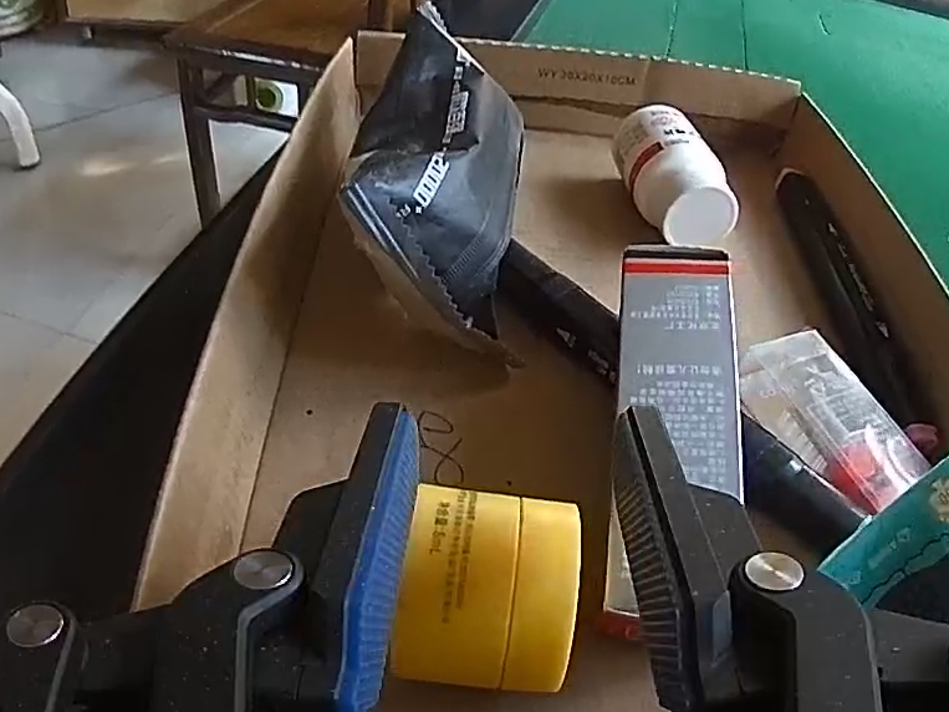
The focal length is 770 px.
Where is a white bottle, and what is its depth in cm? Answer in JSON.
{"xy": [674, 174], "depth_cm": 24.8}
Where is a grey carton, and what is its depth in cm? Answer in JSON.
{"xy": [674, 356], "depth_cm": 16.4}
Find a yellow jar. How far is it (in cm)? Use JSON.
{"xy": [489, 585], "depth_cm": 12.6}
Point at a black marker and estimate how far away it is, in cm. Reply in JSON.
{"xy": [850, 283], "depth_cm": 24.2}
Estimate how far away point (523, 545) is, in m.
0.131
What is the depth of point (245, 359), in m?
0.180
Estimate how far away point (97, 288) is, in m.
1.307
